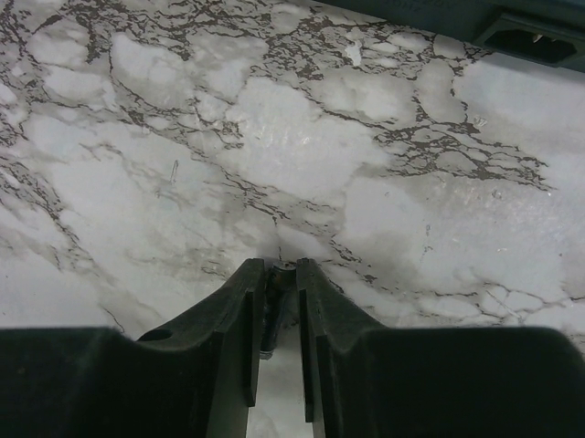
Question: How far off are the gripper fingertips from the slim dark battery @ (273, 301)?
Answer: ~0.6 in

